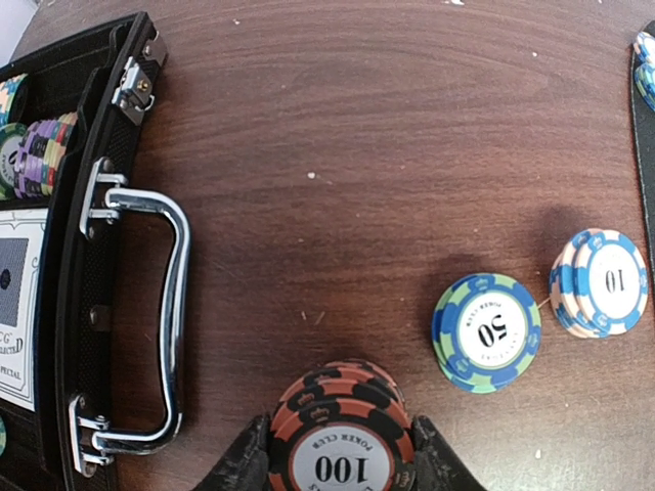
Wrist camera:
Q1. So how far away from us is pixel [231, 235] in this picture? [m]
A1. 0.13 metres

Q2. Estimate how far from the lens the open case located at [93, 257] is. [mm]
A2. 117 millimetres

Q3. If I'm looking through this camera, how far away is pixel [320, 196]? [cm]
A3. 14 centimetres

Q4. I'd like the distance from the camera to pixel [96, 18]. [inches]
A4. 7 inches

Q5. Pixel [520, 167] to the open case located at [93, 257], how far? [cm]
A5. 19 centimetres

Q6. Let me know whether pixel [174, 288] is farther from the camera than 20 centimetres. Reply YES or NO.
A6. NO

